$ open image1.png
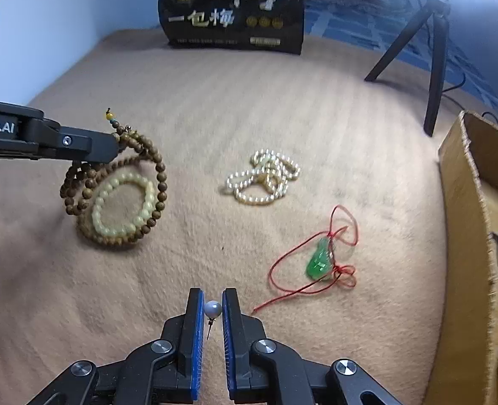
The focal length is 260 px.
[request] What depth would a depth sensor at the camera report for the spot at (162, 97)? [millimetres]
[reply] 292
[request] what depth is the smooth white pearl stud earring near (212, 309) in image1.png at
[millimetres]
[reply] 115
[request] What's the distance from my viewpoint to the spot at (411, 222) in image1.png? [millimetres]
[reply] 180
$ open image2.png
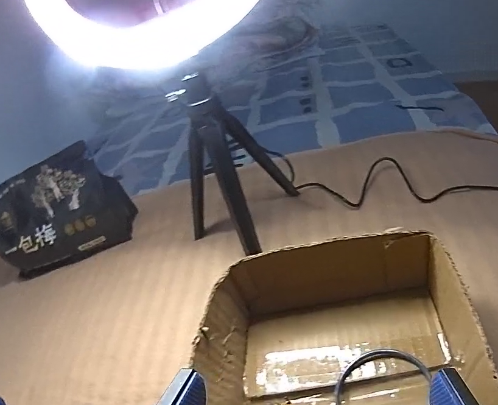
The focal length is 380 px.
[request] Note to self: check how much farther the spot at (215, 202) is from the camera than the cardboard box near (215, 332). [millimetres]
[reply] 246
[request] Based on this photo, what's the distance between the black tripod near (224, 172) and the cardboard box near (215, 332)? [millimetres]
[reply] 153
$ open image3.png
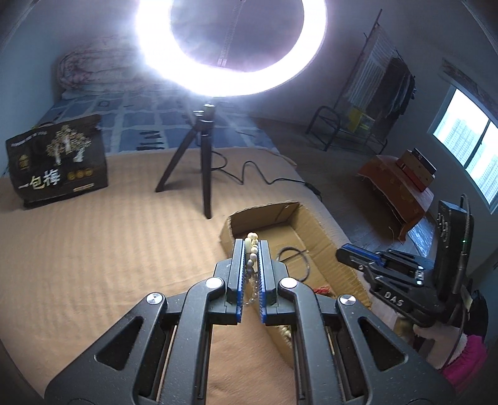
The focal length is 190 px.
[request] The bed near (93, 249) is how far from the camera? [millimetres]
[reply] 223
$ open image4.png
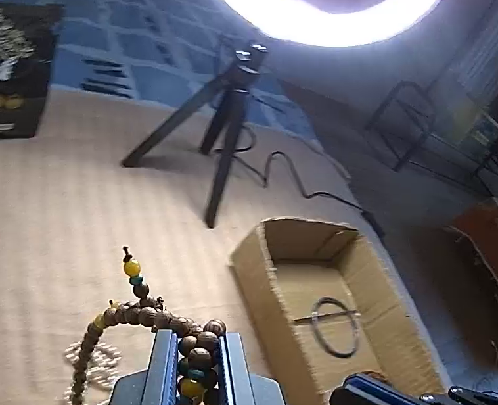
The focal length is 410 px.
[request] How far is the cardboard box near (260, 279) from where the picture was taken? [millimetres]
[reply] 364
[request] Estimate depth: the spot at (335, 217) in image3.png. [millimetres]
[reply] 1050
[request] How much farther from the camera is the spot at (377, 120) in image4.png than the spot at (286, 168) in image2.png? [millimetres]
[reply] 1697
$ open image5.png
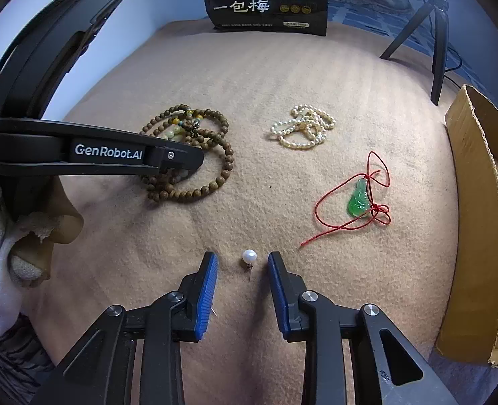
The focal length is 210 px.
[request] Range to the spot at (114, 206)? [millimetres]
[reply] 164
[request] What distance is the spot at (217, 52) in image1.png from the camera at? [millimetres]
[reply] 371
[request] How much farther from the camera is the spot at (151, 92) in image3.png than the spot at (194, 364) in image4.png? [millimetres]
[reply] 641
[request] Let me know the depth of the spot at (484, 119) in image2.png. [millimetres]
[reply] 500
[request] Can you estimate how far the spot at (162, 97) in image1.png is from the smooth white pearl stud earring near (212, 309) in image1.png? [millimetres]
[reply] 269
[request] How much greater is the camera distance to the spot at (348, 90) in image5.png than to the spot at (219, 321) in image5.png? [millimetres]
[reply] 73
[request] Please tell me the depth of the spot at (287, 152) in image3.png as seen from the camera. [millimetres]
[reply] 1434
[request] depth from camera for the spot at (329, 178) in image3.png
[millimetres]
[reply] 1361
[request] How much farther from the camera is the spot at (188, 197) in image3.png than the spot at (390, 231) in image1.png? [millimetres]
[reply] 200
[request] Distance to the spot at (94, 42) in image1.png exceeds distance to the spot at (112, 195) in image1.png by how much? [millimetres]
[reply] 254
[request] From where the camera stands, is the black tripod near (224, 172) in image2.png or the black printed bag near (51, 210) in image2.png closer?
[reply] black tripod
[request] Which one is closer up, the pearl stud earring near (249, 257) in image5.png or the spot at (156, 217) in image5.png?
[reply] pearl stud earring near (249, 257) in image5.png
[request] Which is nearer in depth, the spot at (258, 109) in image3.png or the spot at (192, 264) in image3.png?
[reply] spot at (192, 264) in image3.png
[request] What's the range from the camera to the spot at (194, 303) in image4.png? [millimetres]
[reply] 363
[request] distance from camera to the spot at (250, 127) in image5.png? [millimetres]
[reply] 176
